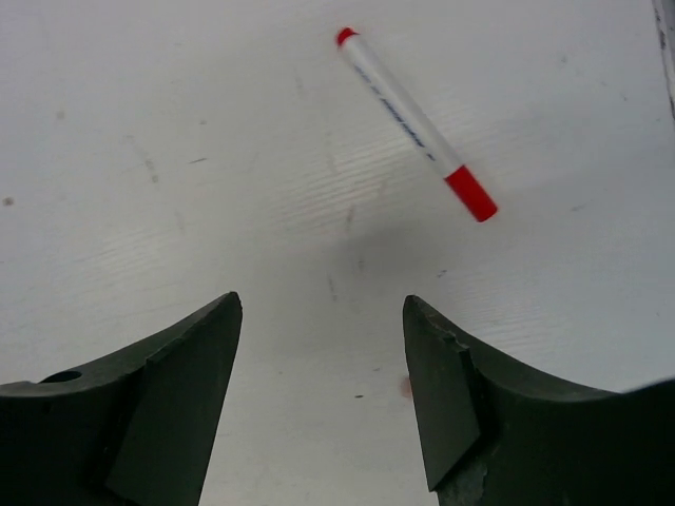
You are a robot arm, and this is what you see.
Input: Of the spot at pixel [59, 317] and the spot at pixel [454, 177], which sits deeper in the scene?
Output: spot at pixel [59, 317]
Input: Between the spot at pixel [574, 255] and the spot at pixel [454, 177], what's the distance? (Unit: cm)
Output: 7.5
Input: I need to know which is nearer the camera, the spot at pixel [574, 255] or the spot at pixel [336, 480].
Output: spot at pixel [574, 255]
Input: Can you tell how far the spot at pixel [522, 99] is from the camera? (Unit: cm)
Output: 20.6
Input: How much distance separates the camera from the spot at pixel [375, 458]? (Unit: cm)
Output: 26.0
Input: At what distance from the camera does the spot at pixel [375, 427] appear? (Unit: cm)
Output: 25.5
